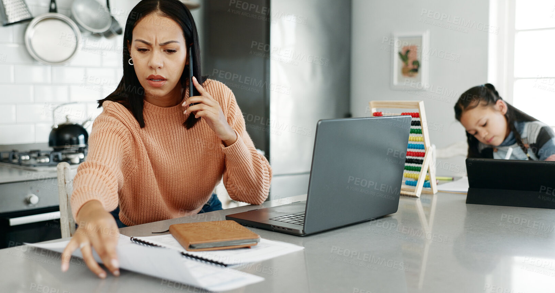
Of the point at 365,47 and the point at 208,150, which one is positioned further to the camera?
the point at 365,47

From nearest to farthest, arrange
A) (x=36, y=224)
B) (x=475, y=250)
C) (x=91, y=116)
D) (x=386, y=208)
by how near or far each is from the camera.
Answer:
(x=475, y=250) < (x=386, y=208) < (x=36, y=224) < (x=91, y=116)

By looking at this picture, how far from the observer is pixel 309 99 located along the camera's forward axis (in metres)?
3.51

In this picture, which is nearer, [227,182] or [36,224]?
[227,182]

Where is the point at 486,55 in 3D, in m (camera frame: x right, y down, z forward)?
(1.24, -0.54, 3.15)

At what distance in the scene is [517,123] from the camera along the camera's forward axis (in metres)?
2.33

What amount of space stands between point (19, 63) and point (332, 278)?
2.46 metres

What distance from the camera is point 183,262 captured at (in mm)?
779

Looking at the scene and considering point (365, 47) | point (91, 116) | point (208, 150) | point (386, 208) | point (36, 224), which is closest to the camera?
point (386, 208)

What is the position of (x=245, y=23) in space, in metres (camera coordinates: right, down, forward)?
(-0.20, -0.78, 3.35)

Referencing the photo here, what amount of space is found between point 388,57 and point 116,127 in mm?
2512

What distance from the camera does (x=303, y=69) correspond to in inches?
135

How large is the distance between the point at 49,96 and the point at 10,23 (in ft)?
1.45

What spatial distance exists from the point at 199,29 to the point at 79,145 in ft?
4.33

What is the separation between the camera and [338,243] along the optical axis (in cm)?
112

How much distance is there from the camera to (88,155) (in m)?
1.23

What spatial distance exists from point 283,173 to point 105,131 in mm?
2094

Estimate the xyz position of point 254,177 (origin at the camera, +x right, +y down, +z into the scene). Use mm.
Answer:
(-70, 94, 1592)

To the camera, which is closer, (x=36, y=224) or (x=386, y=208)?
(x=386, y=208)

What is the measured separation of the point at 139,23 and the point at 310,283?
2.87 ft

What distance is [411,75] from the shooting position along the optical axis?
3460 mm

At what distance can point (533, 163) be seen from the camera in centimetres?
153

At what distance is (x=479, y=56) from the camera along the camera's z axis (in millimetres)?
3179
